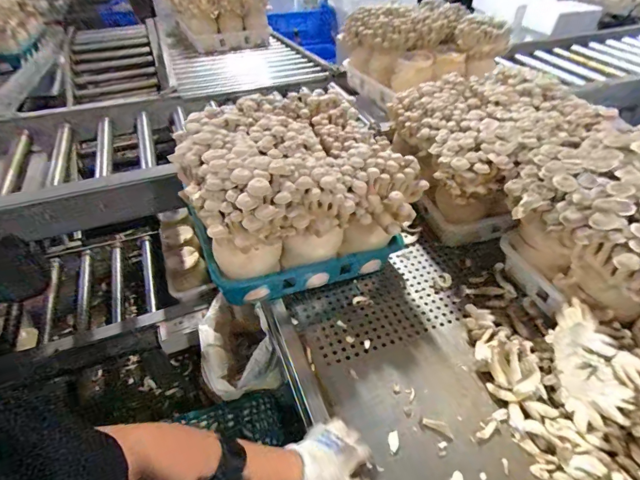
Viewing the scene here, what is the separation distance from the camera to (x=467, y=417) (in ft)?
2.153

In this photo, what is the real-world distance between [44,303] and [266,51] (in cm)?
175.2

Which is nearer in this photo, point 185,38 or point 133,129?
point 133,129

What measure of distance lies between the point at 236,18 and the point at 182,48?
550 millimetres

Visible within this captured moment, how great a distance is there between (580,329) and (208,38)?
2384 mm

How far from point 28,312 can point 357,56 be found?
170.0 cm

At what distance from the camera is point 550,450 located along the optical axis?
1.980 feet

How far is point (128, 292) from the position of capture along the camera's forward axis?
202.1cm

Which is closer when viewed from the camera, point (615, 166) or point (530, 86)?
point (615, 166)

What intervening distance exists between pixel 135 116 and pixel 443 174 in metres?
1.278

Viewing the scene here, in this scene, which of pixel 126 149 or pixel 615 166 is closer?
pixel 615 166

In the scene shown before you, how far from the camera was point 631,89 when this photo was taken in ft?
5.282

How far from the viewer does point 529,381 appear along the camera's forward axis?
0.652 meters

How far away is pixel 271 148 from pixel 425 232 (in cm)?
50.1

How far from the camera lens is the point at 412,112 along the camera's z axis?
102.4 cm

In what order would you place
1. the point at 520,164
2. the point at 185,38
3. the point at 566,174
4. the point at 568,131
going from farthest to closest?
the point at 185,38 → the point at 568,131 → the point at 520,164 → the point at 566,174

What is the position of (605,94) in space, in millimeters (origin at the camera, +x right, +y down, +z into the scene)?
(1227, -625, 1608)

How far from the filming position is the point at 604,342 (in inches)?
23.88

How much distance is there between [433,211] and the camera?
3.311 ft

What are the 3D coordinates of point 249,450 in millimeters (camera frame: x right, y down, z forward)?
(-87, 262, 466)

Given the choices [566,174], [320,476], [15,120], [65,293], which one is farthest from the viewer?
[65,293]

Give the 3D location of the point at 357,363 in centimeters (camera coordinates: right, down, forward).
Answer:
(7.4, 24.4, 73.9)

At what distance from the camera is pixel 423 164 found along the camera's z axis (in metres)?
1.007
